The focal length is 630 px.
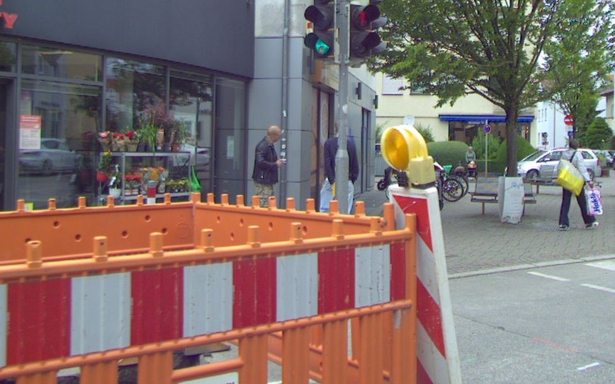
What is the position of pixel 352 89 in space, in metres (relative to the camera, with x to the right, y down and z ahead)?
(1.36, -3.01, 19.09)

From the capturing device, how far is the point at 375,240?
9.74 meters

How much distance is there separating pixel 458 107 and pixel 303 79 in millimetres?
26664

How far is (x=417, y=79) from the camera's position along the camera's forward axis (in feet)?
39.1

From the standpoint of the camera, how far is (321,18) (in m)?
7.05

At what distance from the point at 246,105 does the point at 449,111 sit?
27010 mm

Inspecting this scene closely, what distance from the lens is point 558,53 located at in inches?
477

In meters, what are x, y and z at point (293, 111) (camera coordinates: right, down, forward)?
(-0.27, -1.52, 12.15)

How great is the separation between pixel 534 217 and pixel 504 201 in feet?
2.26

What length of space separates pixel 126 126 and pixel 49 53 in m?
3.93

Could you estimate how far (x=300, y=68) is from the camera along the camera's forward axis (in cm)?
1263

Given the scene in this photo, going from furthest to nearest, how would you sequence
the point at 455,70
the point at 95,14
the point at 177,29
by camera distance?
the point at 455,70 > the point at 177,29 > the point at 95,14

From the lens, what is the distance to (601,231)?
1028 centimetres

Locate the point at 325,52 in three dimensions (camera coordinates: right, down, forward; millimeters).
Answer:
(200, -1540, 7147)

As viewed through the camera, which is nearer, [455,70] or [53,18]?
[53,18]

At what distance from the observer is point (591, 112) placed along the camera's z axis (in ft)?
253

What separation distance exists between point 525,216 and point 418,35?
3928 millimetres

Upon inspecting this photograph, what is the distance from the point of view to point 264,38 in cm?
1222

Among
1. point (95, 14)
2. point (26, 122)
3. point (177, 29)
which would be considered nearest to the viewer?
point (26, 122)

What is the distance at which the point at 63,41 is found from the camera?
8243 mm

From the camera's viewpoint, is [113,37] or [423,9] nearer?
[113,37]

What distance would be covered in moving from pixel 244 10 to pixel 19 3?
4928 millimetres

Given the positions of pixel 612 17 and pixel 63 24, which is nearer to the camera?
pixel 63 24
